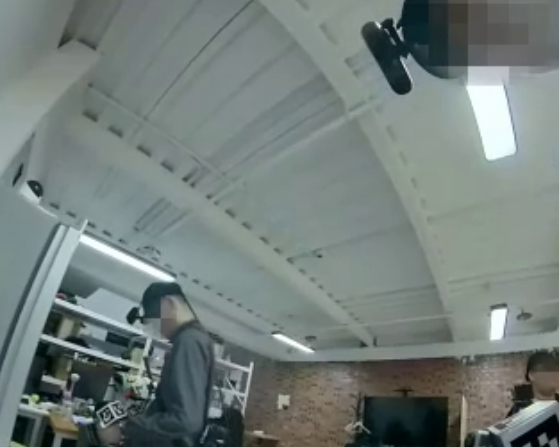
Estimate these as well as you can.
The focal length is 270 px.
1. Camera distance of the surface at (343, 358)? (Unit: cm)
488.9
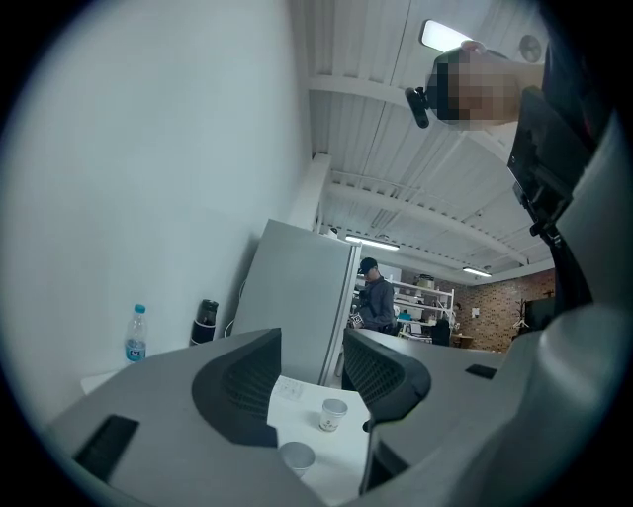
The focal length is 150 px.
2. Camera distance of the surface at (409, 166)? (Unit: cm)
163.0
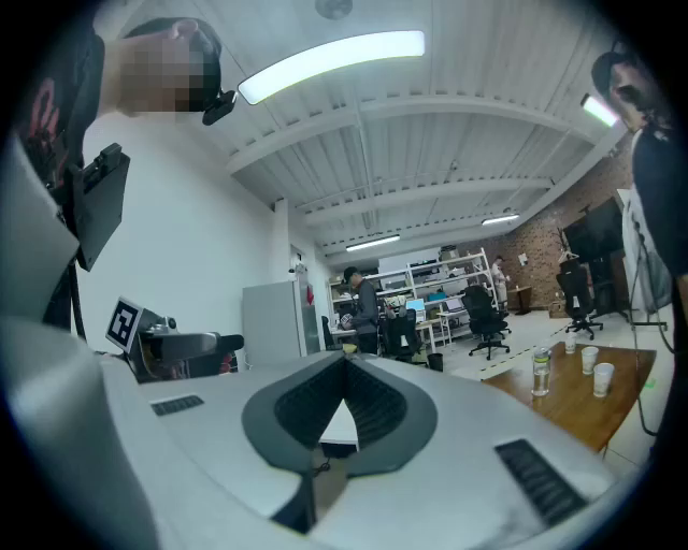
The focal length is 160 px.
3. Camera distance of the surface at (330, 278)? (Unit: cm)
409.7
